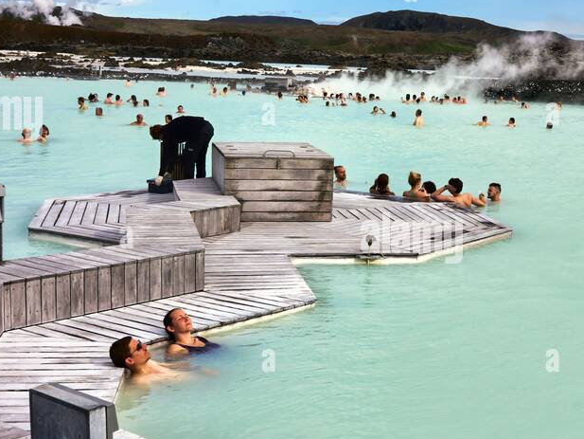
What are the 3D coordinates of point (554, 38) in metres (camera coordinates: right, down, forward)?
(15.09, -10.46, 55.41)

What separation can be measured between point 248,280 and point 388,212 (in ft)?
14.2

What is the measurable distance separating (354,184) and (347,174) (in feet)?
5.37

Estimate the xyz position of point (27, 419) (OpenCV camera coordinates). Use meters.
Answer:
(-1.59, 1.21, 6.05)

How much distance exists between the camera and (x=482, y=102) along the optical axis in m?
45.3

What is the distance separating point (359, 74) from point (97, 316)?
53.6m

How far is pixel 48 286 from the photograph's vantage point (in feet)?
27.1

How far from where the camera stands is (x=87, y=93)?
1820 inches

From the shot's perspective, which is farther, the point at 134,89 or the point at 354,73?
the point at 354,73

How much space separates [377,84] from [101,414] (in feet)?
174

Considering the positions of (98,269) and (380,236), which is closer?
(98,269)

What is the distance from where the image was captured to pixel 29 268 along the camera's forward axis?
8.42 m

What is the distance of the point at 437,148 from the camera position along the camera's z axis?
2634 cm

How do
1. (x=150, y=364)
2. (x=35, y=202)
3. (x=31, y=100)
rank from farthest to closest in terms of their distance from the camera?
1. (x=31, y=100)
2. (x=35, y=202)
3. (x=150, y=364)

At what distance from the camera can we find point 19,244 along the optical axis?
12134mm

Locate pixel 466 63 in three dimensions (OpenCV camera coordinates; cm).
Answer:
(1028, -923, 5725)

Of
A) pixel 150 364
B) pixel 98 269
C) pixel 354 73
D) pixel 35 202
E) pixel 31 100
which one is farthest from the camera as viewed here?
pixel 354 73

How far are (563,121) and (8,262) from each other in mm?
29682

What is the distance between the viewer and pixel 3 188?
324 inches

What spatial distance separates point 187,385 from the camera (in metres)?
7.30

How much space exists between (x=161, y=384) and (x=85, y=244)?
4695mm

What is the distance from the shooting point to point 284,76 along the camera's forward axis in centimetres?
6429

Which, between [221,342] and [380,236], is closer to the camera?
[221,342]
